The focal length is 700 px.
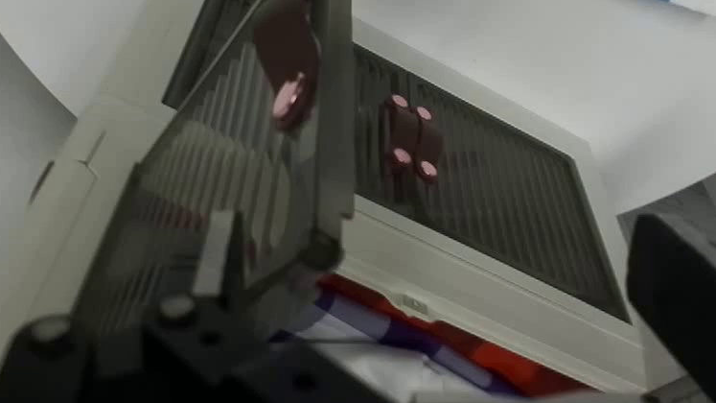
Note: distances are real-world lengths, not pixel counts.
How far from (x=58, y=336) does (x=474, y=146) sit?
1.796ft

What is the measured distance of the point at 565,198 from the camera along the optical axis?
64.8cm

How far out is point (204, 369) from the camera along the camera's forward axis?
0.333 ft

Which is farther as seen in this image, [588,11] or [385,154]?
[588,11]

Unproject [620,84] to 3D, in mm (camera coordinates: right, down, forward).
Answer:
(254, -114, 701)

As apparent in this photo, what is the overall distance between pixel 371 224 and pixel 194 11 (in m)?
0.219

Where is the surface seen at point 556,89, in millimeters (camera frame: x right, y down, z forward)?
(195, -111, 707)

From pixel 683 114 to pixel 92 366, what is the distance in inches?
28.57

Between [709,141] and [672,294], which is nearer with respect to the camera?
[672,294]

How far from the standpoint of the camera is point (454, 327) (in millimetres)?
502

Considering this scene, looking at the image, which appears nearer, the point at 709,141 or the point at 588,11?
the point at 588,11

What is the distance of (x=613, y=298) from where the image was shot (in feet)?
1.909

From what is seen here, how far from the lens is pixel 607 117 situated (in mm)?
728

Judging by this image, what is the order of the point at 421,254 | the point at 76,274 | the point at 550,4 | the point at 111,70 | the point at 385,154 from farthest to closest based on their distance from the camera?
the point at 550,4
the point at 385,154
the point at 421,254
the point at 111,70
the point at 76,274

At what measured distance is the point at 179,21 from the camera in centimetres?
51.8

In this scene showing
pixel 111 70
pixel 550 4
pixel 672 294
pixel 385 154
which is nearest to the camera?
pixel 672 294

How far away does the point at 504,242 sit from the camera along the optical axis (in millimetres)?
552

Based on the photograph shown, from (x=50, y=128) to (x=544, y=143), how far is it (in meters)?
0.550

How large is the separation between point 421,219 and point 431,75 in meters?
0.201

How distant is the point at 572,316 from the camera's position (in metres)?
0.536

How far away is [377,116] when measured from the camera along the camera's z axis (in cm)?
57.4

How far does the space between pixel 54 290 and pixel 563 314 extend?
0.359m

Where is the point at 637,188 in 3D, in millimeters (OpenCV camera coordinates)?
(300, -15, 787)
